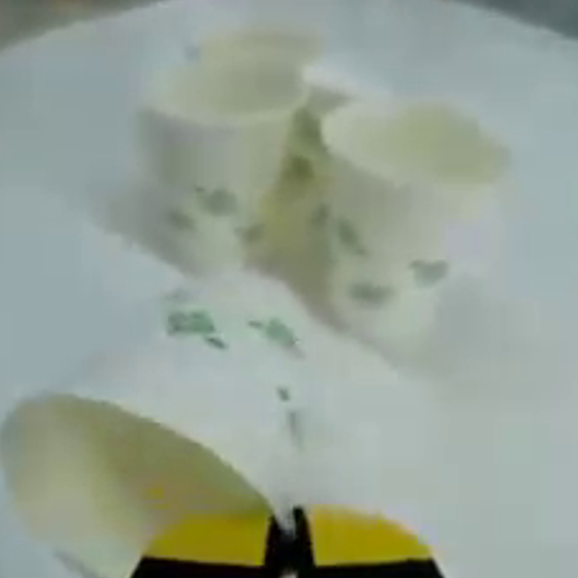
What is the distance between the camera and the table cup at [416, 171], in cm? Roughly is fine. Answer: 18 cm
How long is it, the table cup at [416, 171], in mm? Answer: 103 mm
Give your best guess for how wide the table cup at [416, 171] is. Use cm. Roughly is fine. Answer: 6 cm
